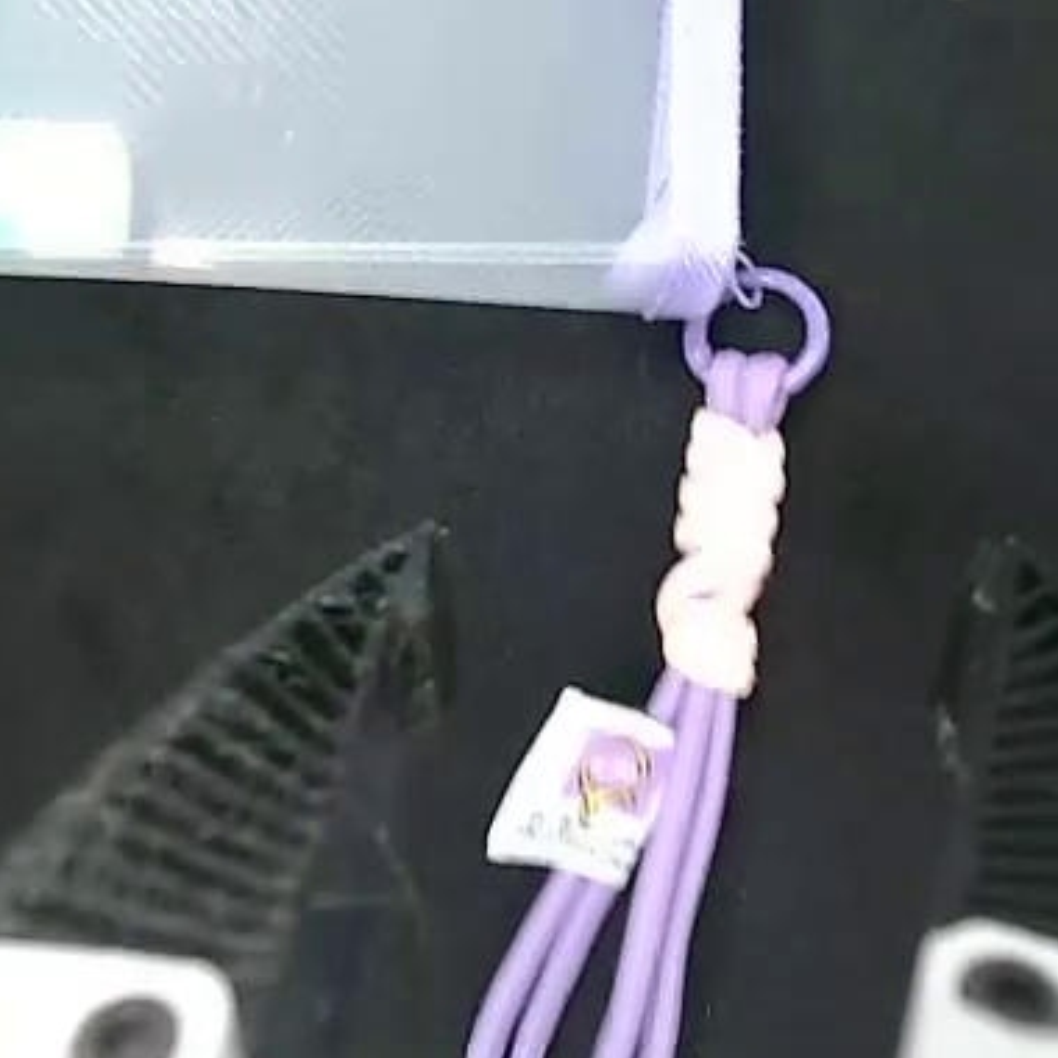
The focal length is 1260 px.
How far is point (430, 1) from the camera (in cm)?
20.8
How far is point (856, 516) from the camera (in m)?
0.22
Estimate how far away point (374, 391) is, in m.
0.21
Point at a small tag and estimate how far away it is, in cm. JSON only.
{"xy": [583, 797], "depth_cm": 21.2}
